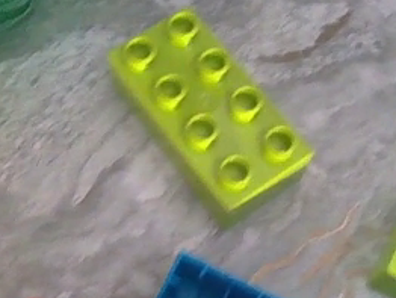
Which one is closer up, point (363,41) or the lime brick near (209,112)? lime brick near (209,112)
For point (195,177) and point (209,23), which is farther from the camera? point (209,23)
How far do you reckon the lime brick near (209,112) is from point (209,23)? (Unit: cm) Digits only. 5.0
How far away does point (235,21) sit from the point where this was shot? (Unit: cm) Digits only. 21.7
If I'm looking through this camera, how far away is point (322,64)? (Unit: cm) Digits only. 21.1
